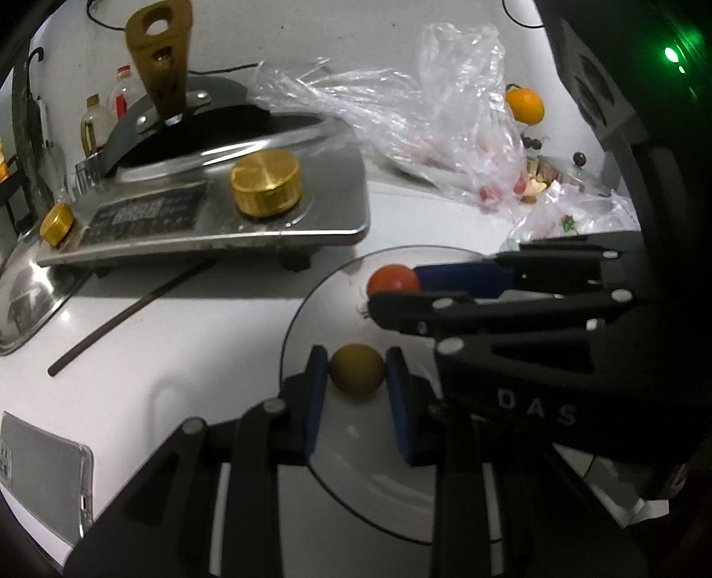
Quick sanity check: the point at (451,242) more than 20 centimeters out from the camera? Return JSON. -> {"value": true}
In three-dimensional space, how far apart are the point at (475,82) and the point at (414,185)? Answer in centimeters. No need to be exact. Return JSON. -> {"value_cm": 17}
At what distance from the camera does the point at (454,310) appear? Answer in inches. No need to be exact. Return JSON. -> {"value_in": 3}
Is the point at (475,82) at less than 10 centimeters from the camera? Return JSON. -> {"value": false}
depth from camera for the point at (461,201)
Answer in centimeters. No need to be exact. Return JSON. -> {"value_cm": 32}
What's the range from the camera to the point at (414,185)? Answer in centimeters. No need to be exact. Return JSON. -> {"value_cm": 35}
